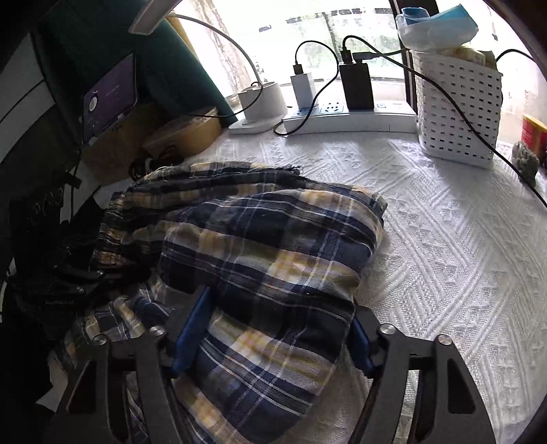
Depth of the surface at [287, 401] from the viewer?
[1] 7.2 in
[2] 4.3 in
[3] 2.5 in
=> [3] 2.5 in
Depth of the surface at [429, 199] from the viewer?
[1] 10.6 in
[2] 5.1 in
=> [2] 5.1 in
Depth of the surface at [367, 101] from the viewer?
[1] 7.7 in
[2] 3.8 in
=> [1] 7.7 in
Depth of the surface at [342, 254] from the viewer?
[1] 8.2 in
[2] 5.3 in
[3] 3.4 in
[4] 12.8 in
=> [3] 3.4 in
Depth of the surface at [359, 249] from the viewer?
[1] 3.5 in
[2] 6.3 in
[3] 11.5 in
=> [1] 3.5 in
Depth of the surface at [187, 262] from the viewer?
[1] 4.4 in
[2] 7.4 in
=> [1] 4.4 in
